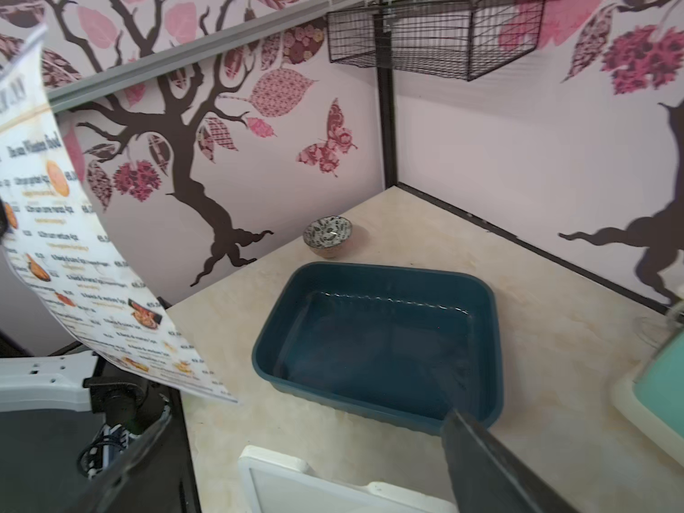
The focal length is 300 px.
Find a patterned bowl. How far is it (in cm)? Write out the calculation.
Pixel: (325, 234)
Edges: (312, 223), (343, 244)
Apparent size = √((343 - 312)² + (244 - 223)²) = 37 px
Physical size ≈ 9.2 cm
Distance = focal length × physical size / apparent size = 300 × 9.2 / 37 = 74.6 cm
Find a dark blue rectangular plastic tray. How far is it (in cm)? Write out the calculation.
Pixel: (379, 340)
Edges: (373, 418), (389, 266)
Apparent size = √((389 - 373)² + (418 - 266)²) = 153 px
Physical size ≈ 24.9 cm
Distance = focal length × physical size / apparent size = 300 × 24.9 / 153 = 48.8 cm
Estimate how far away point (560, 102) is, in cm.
49.9
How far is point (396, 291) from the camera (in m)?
0.567
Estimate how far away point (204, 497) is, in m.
0.419
